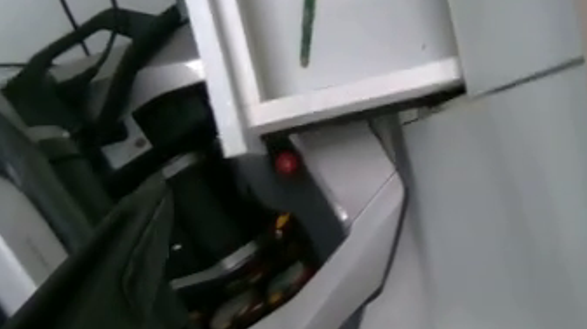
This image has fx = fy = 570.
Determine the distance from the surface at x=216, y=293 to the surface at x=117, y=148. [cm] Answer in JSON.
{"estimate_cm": 26.6}

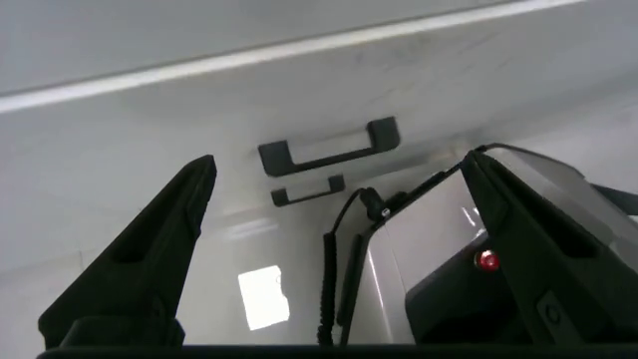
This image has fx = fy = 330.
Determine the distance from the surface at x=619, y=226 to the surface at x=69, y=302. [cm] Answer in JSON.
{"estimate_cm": 69.6}

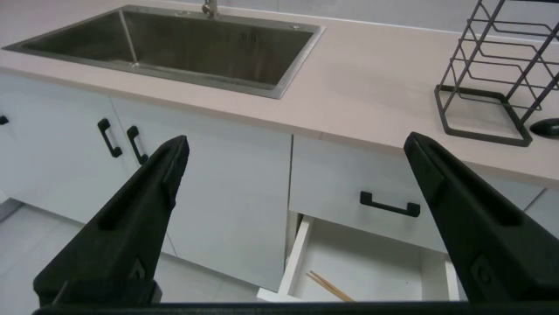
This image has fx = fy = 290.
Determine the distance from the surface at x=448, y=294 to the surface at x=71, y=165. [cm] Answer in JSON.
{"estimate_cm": 97.3}

